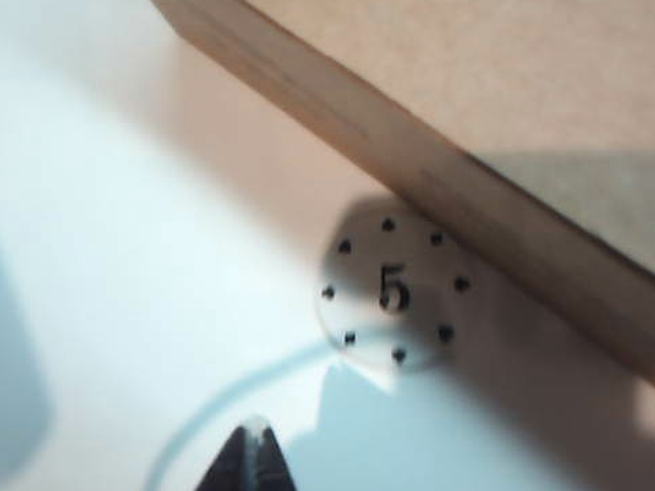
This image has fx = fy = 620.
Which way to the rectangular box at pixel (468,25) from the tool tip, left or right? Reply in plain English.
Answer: Aligning the TCP with the rectangular box at pixel (468,25) requires a shift to the right.
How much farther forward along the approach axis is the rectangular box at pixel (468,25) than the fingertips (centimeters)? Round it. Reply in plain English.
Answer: For the fingertips to be even with the rectangular box at pixel (468,25), the arm must advance 3 centimeters.
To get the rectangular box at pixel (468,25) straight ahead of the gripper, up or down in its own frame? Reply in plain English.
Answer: In the gripper frame, pointing straight at the rectangular box at pixel (468,25) requires the gripper to move up.
